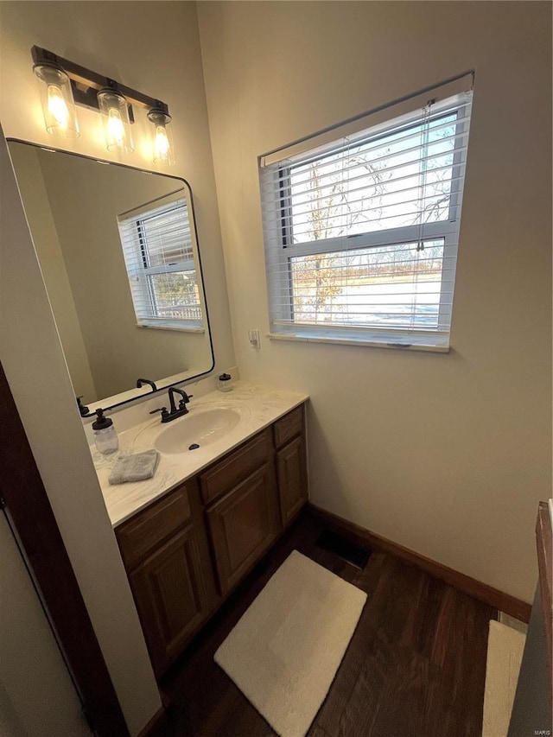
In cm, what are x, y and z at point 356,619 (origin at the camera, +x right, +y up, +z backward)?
(36, -114, -134)

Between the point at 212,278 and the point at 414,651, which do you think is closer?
the point at 414,651

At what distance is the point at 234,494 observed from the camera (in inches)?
51.3

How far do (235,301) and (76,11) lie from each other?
4.14 ft

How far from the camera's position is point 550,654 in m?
0.52

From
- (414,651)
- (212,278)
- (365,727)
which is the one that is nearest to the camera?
(365,727)

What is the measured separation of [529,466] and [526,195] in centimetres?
98

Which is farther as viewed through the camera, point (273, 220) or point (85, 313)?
point (273, 220)

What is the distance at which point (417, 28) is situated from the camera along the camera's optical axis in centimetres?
101

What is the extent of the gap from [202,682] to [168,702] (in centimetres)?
13

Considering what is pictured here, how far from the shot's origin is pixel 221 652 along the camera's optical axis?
49.1 inches

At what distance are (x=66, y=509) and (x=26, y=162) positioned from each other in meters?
1.20

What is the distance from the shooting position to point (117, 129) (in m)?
1.20

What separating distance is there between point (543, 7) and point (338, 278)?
0.96 m

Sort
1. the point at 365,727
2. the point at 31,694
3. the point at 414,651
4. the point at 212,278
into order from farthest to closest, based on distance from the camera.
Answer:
the point at 212,278, the point at 414,651, the point at 365,727, the point at 31,694

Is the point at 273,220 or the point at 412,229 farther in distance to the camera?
the point at 273,220

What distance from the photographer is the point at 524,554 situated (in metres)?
1.25

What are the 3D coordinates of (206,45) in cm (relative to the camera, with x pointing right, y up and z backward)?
(-35, 162, -148)

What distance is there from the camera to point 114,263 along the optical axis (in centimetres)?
137

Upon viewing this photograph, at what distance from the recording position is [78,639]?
2.57 feet

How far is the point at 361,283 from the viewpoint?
1403 millimetres

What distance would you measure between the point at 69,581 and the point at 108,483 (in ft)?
1.11

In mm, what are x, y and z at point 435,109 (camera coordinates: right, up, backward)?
(578, 940, -1067)
